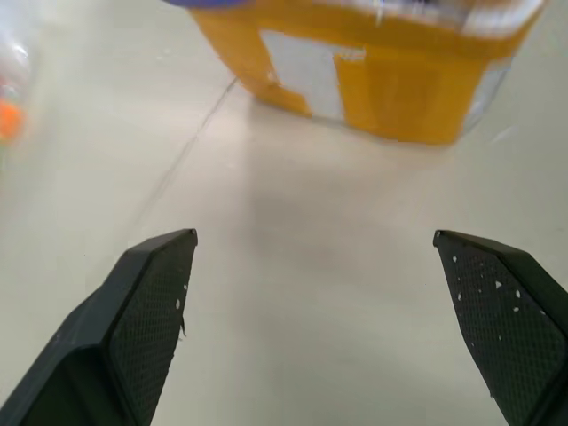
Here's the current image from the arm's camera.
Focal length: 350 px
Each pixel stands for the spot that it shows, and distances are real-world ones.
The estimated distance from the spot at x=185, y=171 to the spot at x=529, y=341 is 227 mm.
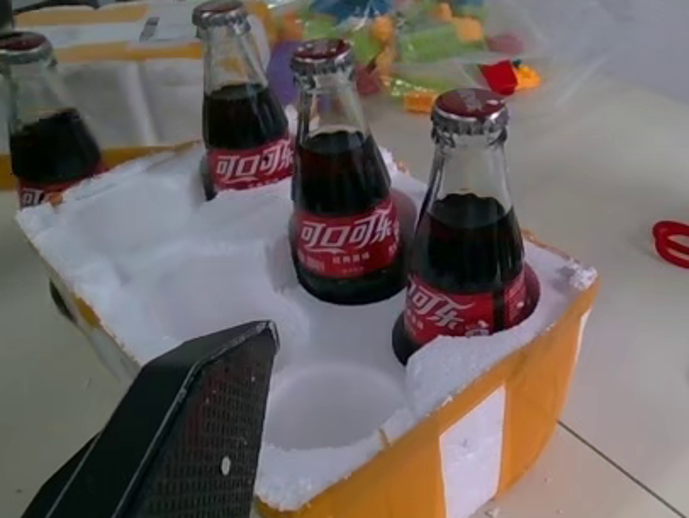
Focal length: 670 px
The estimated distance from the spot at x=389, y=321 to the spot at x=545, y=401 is 81 mm.
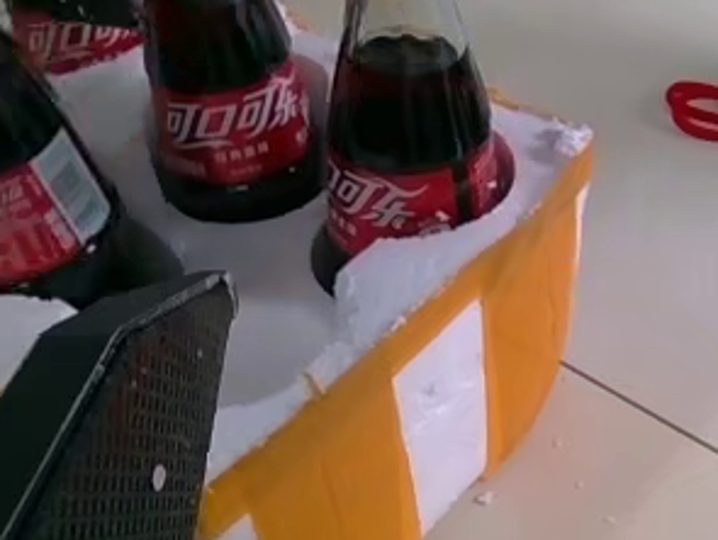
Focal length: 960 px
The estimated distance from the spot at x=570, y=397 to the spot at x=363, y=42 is 154 mm.
